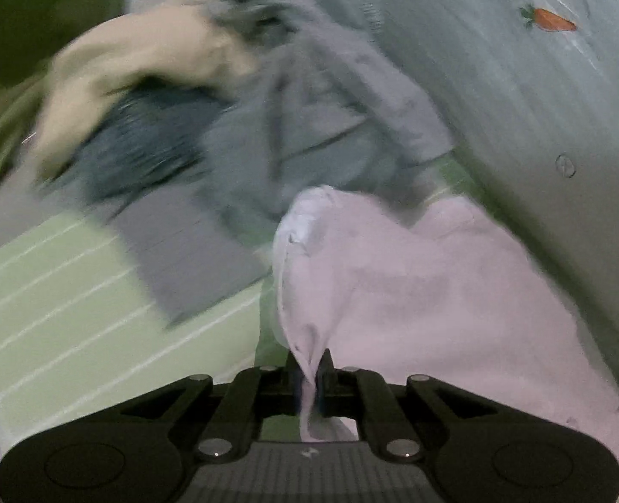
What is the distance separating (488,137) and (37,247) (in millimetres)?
526

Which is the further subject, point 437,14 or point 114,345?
point 437,14

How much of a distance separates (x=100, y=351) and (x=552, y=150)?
48.5cm

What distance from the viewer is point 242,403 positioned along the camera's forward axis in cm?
7.3

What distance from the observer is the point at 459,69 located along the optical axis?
331 mm

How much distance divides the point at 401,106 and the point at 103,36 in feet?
0.943

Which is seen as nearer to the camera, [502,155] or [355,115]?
[355,115]

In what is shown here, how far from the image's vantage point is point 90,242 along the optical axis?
0.225 metres

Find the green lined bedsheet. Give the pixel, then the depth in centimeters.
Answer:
(53, 318), 17.9 centimeters

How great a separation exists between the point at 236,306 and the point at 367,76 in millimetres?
221

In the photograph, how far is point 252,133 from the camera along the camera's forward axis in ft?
0.745

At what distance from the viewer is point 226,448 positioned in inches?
2.13

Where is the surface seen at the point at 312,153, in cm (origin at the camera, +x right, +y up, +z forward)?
(0.2, 8.2, 25.3)

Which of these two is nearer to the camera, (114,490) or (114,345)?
(114,490)

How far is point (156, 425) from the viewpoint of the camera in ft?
0.191

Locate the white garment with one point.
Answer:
[416,293]

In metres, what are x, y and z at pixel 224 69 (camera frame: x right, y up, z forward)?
(-0.077, 0.172, 0.254)

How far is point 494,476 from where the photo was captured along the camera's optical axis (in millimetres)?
40

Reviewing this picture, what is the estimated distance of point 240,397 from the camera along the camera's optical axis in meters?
0.077
